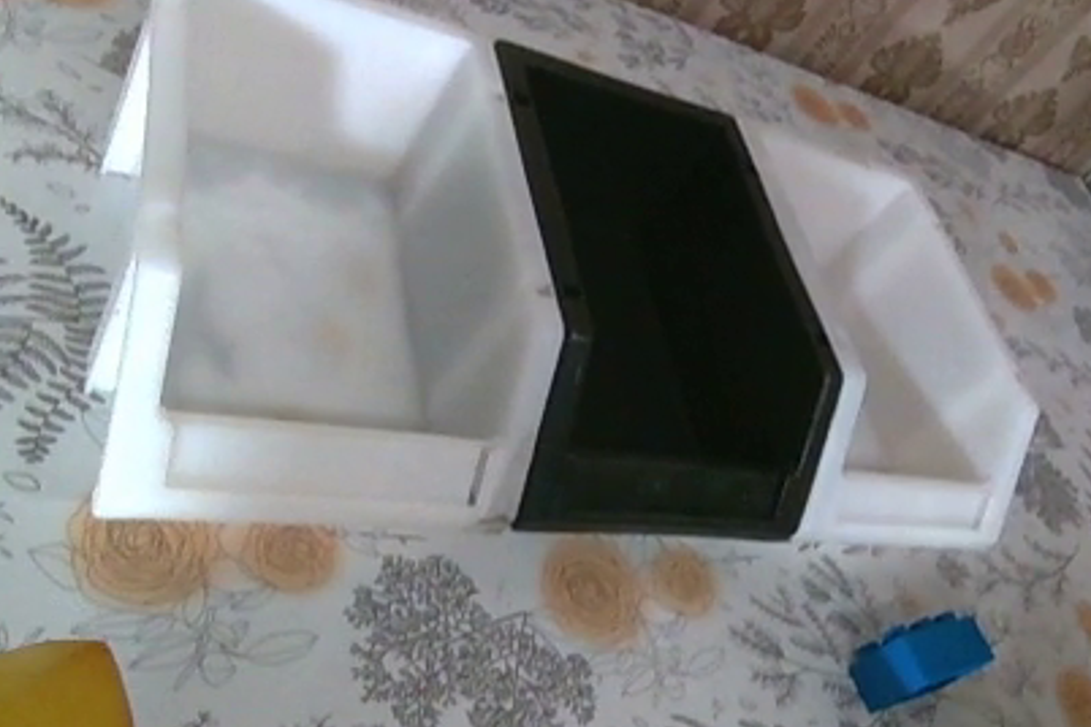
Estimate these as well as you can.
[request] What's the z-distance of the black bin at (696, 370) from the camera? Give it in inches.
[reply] around 17.6 in
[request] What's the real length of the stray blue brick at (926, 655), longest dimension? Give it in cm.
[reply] around 5.4 cm
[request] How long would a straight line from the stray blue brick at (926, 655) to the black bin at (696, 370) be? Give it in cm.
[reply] around 14.3 cm
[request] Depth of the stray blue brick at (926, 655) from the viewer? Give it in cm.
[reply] around 39.4 cm
